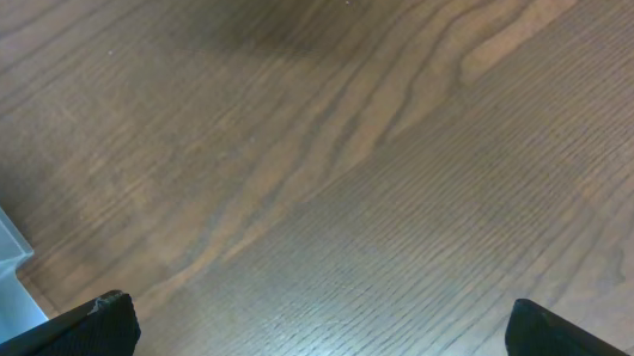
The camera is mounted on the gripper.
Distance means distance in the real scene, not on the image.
The Euclidean distance from the spot at pixel <348, 295> to the spot at pixel <354, 300> measures 0.6 centimeters.
The range from the camera to the spot at pixel <422, 62> is 28.6 centimeters.
From the viewpoint of this photo, the spot at pixel <348, 295> is 28.4 centimeters away.
The spot at pixel <471, 37> sits 28.5 centimeters from the camera.
The spot at pixel <564, 288> has a depth from the camera of 27.6 centimeters.
